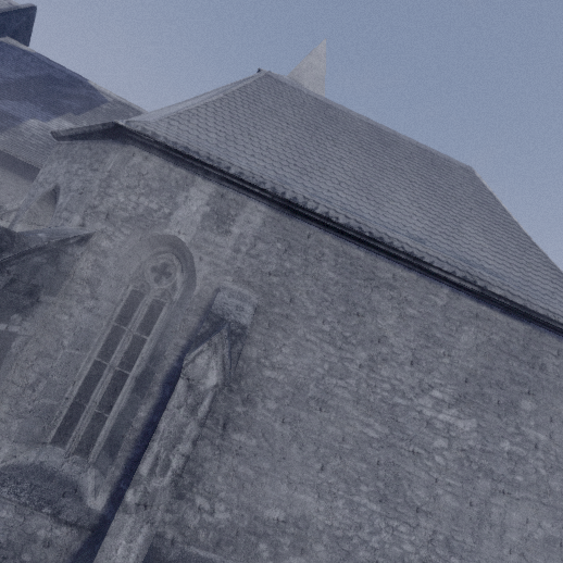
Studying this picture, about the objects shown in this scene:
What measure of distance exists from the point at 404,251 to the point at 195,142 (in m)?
4.13

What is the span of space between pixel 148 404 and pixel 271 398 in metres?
1.82

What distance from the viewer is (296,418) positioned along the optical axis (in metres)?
5.54

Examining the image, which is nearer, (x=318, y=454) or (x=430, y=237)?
(x=318, y=454)

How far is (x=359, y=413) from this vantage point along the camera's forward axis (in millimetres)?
5649

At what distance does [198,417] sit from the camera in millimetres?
4280

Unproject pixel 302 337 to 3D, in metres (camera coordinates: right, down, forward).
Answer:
(0.35, 0.88, 5.70)

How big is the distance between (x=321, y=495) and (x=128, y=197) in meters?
5.52

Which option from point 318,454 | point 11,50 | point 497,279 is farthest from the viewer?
point 11,50

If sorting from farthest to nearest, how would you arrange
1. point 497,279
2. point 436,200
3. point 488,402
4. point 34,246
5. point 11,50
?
point 11,50 > point 436,200 > point 497,279 > point 488,402 > point 34,246

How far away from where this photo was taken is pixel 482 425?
5832 millimetres

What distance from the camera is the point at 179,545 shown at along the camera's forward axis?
5.13 metres

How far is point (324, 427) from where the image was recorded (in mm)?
5567

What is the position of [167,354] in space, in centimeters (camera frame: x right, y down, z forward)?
(-173, 110, 545)

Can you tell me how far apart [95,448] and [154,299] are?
231cm

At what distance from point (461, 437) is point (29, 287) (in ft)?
22.7

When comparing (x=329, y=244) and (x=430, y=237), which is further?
(x=430, y=237)

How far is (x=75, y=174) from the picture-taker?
609cm

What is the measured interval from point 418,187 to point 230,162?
4.69 meters

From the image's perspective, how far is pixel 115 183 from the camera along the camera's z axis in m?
5.67

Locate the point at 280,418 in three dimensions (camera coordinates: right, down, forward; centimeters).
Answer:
(0, 209, 551)

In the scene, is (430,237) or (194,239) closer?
(194,239)

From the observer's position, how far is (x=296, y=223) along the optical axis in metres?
5.91
